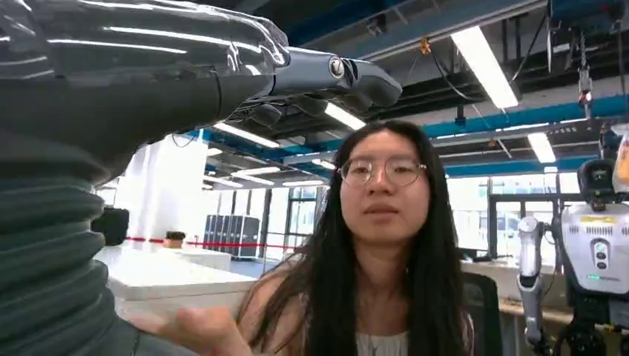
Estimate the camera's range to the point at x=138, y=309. 15.3 in.
